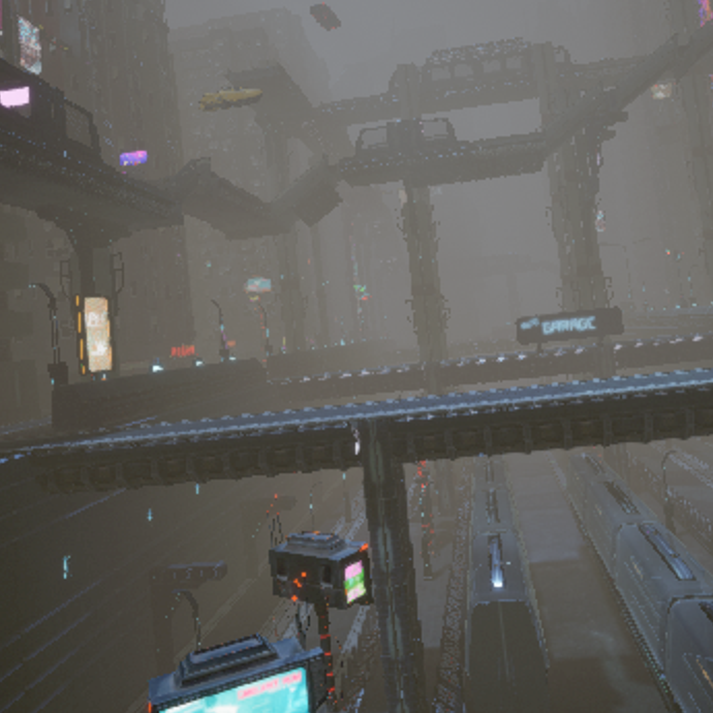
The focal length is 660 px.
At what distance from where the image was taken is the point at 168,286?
200 ft

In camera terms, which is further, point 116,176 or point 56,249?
point 56,249

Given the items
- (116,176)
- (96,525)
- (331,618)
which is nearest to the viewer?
(96,525)

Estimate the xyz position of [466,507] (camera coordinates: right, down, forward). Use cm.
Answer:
(894, 1170, 5384)

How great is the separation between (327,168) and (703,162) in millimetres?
41041

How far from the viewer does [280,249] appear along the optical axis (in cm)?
7588

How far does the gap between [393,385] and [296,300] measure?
1013 inches

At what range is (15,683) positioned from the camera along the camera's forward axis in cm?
2448

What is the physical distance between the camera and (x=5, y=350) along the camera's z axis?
42.5 meters

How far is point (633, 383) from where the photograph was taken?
22823mm

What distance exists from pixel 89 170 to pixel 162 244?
2990 cm

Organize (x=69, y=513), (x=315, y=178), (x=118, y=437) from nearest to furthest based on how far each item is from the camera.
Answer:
(x=118, y=437) < (x=69, y=513) < (x=315, y=178)

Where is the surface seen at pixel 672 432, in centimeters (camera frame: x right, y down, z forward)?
(1066, 246, 2183)

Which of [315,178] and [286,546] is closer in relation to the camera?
[286,546]

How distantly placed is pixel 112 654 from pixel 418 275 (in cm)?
4160

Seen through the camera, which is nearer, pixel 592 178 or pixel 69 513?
pixel 69 513

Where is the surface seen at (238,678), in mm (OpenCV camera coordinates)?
(-1891, 5244, 11773)

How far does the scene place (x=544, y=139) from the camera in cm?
5425

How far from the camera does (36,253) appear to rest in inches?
1948

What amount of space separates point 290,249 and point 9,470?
177 ft

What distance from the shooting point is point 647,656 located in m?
25.9

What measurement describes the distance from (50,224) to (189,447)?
32552 mm

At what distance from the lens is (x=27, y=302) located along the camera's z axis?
48.4 metres
